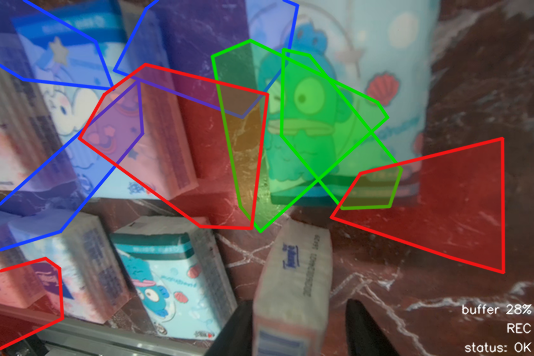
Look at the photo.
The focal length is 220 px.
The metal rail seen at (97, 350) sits 30.3 centimeters from the gripper's fingertips.
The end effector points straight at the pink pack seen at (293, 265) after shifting 0.3 centimeters left and 2.3 centimeters up.
